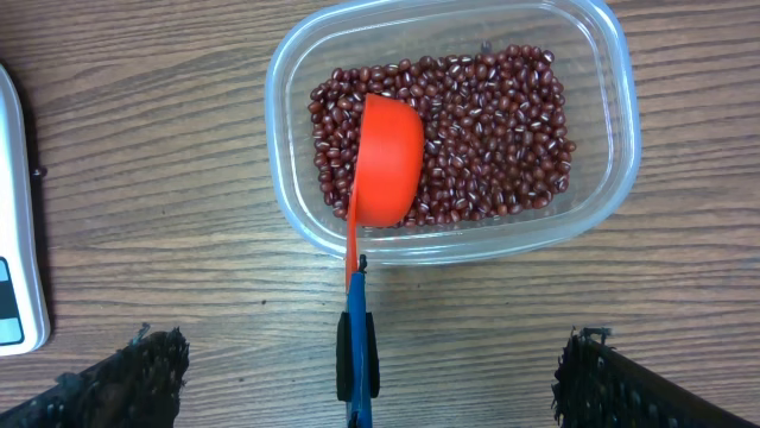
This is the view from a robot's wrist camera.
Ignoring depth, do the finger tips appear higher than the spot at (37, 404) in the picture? Yes.
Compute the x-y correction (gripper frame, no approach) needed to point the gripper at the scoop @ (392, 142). 0.2 in right and 1.2 in up.
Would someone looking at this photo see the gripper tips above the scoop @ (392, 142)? No.
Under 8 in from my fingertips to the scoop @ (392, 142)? Yes.
